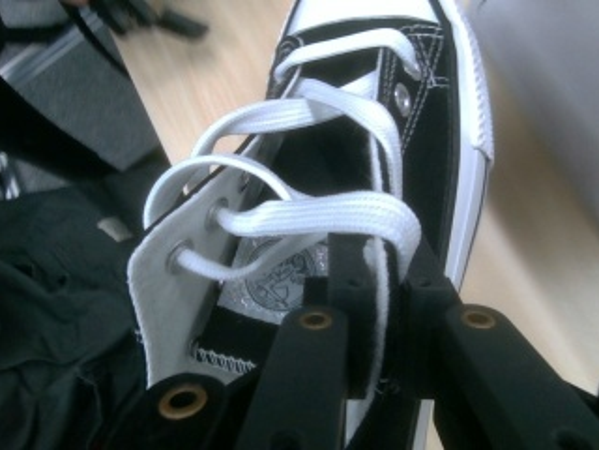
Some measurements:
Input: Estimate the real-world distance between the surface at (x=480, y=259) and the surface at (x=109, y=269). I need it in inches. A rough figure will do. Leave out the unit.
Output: 14
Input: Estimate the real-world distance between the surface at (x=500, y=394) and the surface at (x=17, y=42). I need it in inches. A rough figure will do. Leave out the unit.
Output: 65
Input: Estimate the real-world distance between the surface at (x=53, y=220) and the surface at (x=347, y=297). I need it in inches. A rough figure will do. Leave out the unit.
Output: 19
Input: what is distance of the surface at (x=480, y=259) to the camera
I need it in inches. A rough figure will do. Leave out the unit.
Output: 12
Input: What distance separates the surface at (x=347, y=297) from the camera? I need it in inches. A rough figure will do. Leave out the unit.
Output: 3
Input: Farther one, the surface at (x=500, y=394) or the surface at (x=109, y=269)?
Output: surface at (x=109, y=269)
